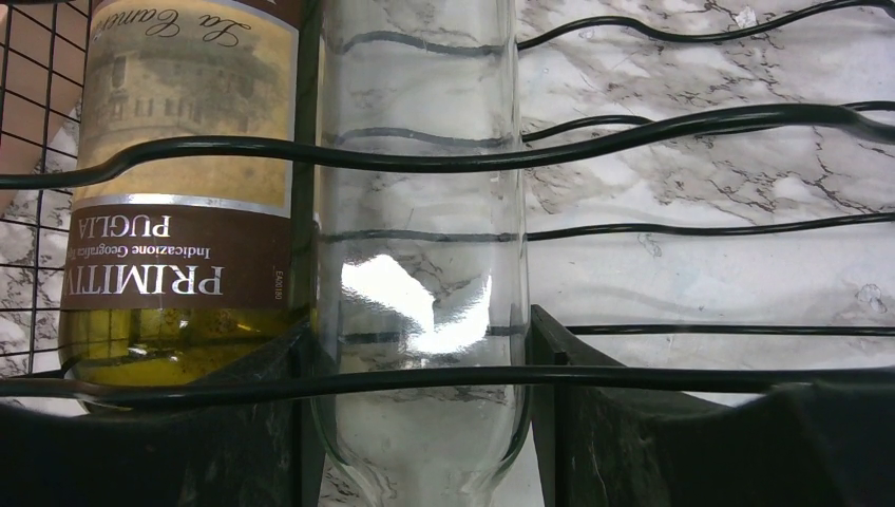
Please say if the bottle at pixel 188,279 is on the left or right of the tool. left
